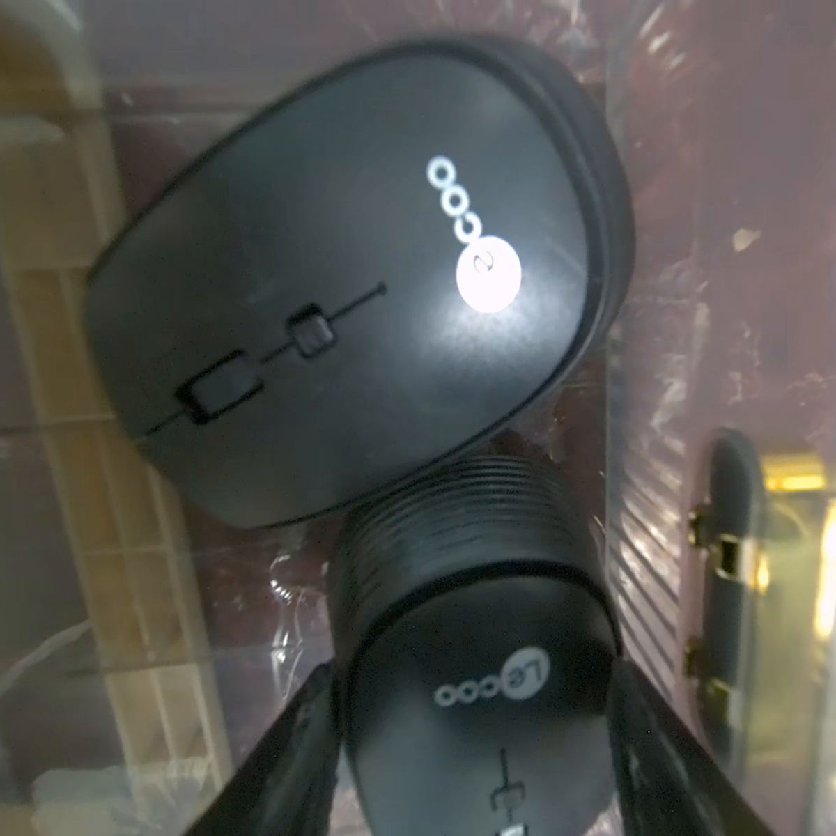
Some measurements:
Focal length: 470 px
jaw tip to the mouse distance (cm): 8
